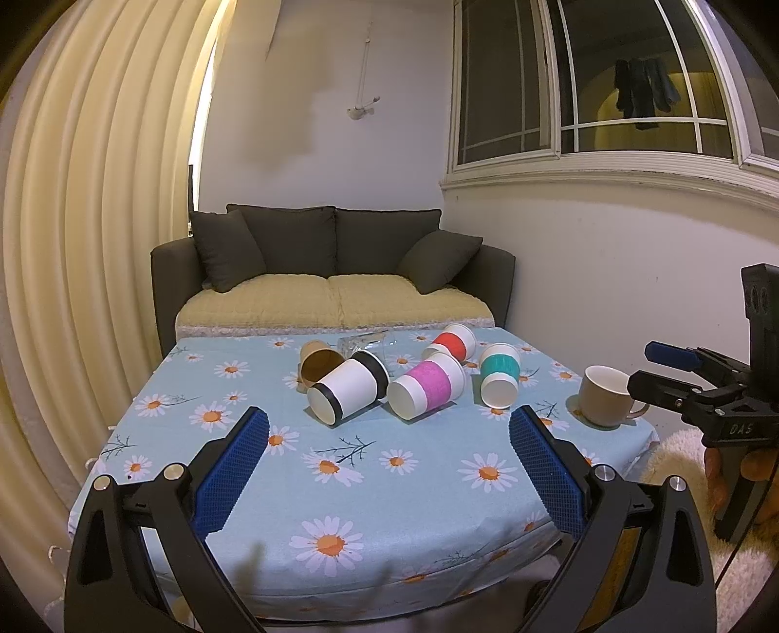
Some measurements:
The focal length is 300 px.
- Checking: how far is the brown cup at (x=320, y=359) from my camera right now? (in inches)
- 16.8 in
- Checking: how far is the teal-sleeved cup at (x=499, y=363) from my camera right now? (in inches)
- 16.6 in
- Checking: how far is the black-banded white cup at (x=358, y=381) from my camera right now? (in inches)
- 14.4 in
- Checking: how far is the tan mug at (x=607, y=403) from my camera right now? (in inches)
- 13.2 in
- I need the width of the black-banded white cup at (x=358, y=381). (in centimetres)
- 6.1 cm
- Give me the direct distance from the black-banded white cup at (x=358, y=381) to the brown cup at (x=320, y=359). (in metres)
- 0.090 m
